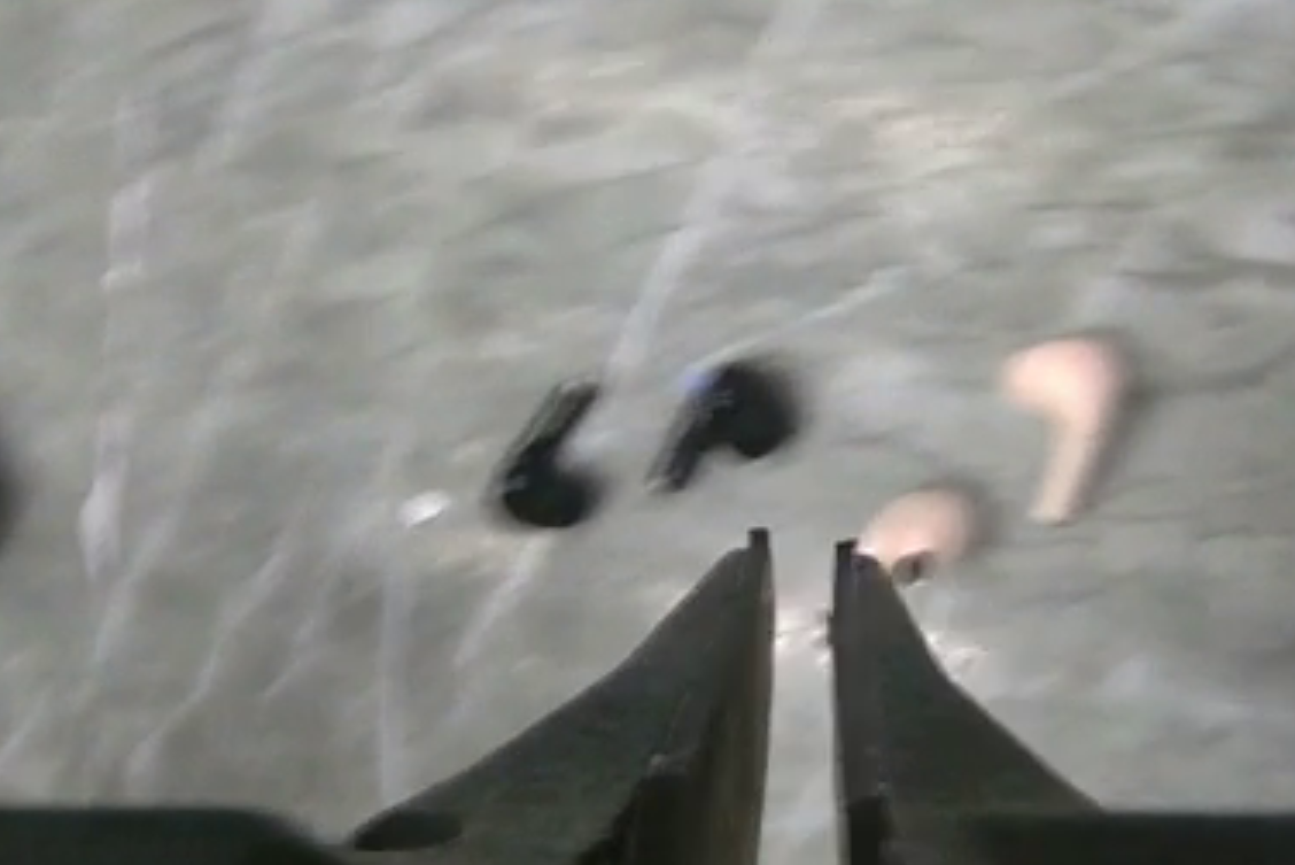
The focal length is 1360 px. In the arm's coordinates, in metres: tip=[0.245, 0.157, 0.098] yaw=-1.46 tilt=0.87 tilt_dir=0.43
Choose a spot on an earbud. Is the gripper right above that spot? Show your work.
Earbud: at (535, 491)
Where the gripper would land: (1008, 491)
Offset right in the picture ≈ -0.090 m
Offset up in the picture ≈ -0.002 m
Picture right, in the arm's axes = (cos(yaw), sin(yaw)) = (cos(-1.46), sin(-1.46)) = (0.111, -0.994)
Picture up, in the arm's axes = (-sin(yaw), cos(yaw)) = (0.994, 0.111)
Move = offset right * picture right + offset up * picture up = -0.090 * (0.111, -0.994) + (-0.002) * (0.994, 0.111) = (-0.012, 0.089) m
Goal = tip + move = (0.245, 0.157) + (-0.012, 0.089) = (0.233, 0.246) m
Length of the move = sqrt((-0.012)^2 + 0.089^2) = 0.090 m
Lined up (within 0.02 m)? 0.090 >= 0.02, so no
